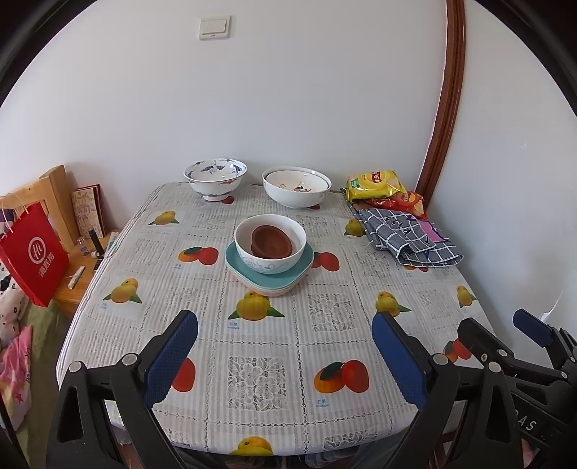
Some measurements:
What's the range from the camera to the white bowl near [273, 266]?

Roughly 34.2 cm

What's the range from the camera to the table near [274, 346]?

Roughly 30.0 cm

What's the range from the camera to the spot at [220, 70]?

Roughly 47.0 cm

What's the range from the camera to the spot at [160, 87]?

Roughly 46.7 cm

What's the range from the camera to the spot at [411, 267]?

Roughly 46.2 cm

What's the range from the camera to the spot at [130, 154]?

Roughly 58.2 cm

